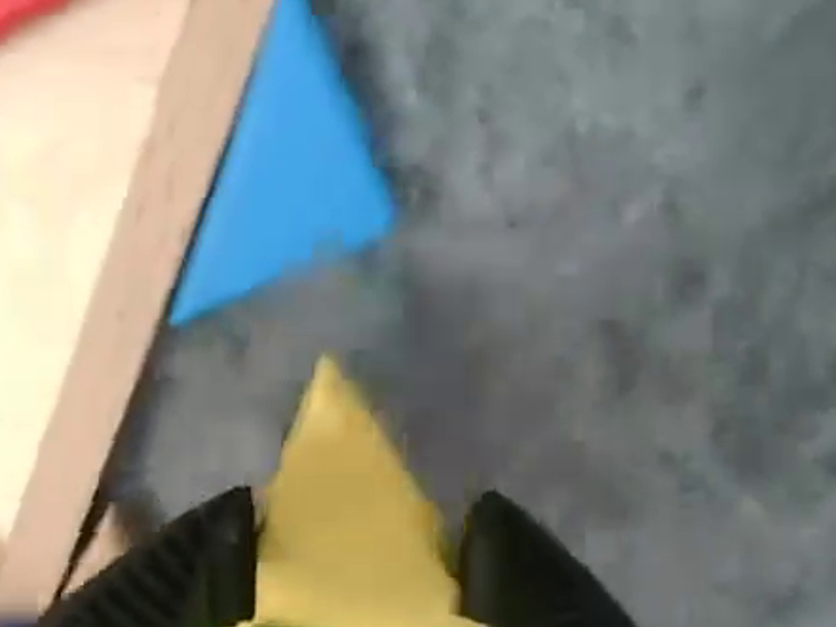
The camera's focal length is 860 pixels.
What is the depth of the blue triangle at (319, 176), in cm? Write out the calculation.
Physical size ≈ 2.3 cm
Edge pixels: (227, 145), (393, 202)
Size in pixels = sqrt((393 - 227)^2 + (202 - 145)^2) = 176 px
Distance from the camera = focal length * physical size / size in pixels = 860 * 2.3 / 176 = 11.2 cm
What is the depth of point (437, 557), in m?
0.13
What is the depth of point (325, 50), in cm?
10.7
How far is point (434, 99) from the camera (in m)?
0.12
